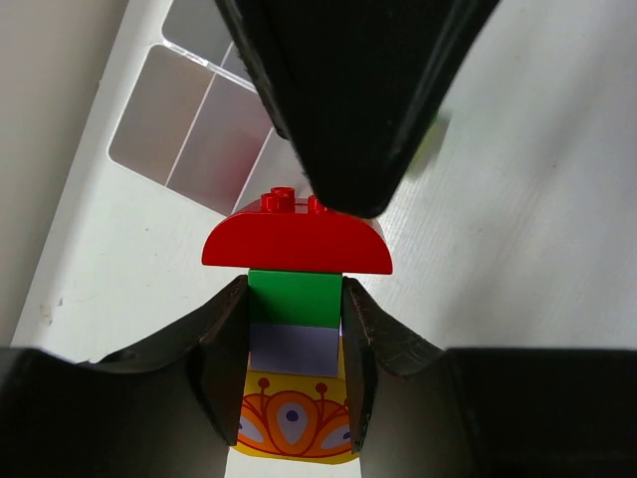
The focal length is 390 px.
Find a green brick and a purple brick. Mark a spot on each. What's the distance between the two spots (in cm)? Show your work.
Green brick: pixel (284, 298), depth ≈ 13.3 cm
Purple brick: pixel (282, 349), depth ≈ 13.7 cm
Gap in the image plane ≈ 1.8 cm
Depth gap = 13.7 - 13.3 = 0.4 cm
Distance = √(gap in the image plane² + depth gap²) = √(1.8² + 0.4²) = 1.8 cm
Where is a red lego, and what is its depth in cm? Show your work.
Location: (284, 231)
Edges: (218, 225), (382, 234)
Apparent size = √((382 - 218)² + (234 - 225)²) = 164 px
True size ≈ 5.3 cm
Distance from the camera = focal length · true size / apparent size = 390 · 5.3 / 164 = 12.6 cm
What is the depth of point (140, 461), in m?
0.059
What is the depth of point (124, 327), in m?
0.460
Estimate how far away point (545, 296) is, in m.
0.287
